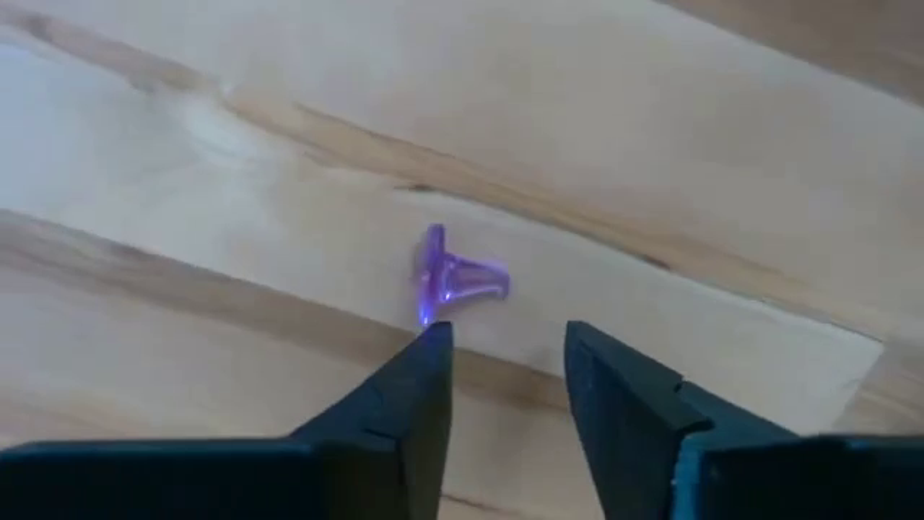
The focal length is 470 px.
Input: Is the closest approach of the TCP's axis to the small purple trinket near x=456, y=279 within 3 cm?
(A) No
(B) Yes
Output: (B) Yes
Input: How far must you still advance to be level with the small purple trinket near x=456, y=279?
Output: 0.010 m
